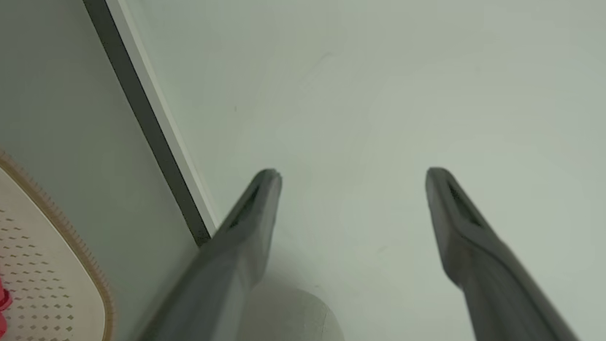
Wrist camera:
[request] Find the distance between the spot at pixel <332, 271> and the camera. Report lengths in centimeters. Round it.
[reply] 84
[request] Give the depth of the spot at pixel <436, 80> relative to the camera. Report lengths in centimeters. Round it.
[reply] 54
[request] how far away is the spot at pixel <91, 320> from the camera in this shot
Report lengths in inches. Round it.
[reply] 17
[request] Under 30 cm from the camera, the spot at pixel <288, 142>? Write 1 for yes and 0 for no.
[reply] 0
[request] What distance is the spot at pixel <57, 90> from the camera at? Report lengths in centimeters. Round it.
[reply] 55
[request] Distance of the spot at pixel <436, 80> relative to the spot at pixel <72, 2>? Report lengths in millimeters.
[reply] 583
